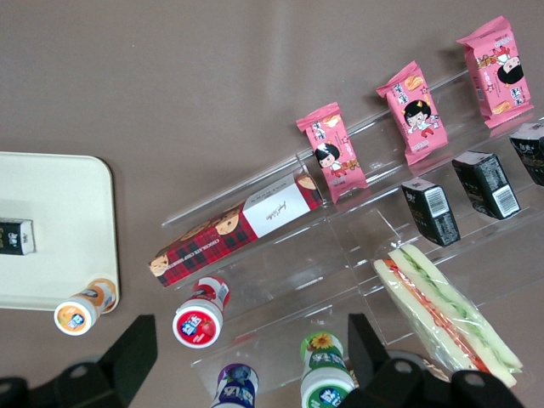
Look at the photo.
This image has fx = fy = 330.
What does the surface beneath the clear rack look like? A plain grey-brown surface
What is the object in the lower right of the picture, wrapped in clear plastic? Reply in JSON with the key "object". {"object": "sandwich"}
Is the spot at (481, 162) located more distant from the camera compared to the spot at (460, 145)? Reply YES or NO. NO.
What's the range from the camera to the pink packets near (331, 153)? Roughly 16.8 inches.
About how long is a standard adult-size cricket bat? A standard adult cricket bat is a little under one metre long.
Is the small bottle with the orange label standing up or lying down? Lying down
How far off is the sandwich near (446, 310) from whoever took this picture? About 12.2 inches from the camera.
How far is the sandwich near (446, 310) from the pink packets near (331, 153)? I'd say 8.8 inches.
